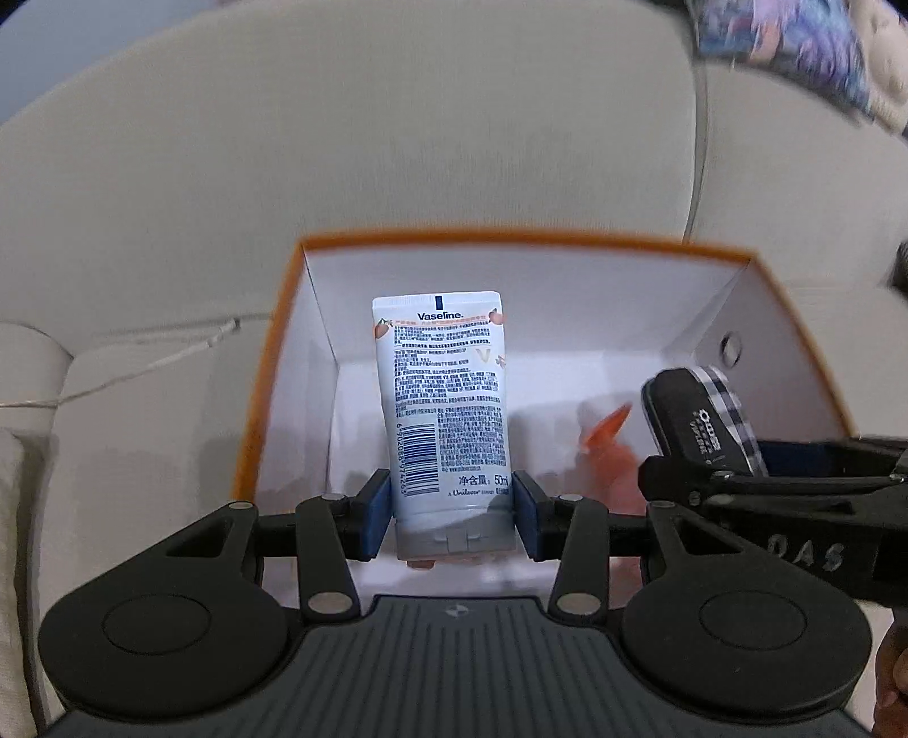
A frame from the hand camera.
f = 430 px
If you measured the white Vaseline tube at (445, 398) with a tape, what would you get along its longest side (cm)?
=> 9.9 centimeters
How far away from the viewer does the beige sofa seat at (142, 431) sit (cm)?
=> 28.9 centimeters
Wider than 7 centimeters? I mean the white Vaseline tube at (445, 398). True or false?
=> false
The backrest at (396, 142) vs the white Vaseline tube at (445, 398), which is nearer the lens?
=> the white Vaseline tube
What's the range from the camera to the orange box at (268, 362) (cm)?
=> 18.1 centimeters
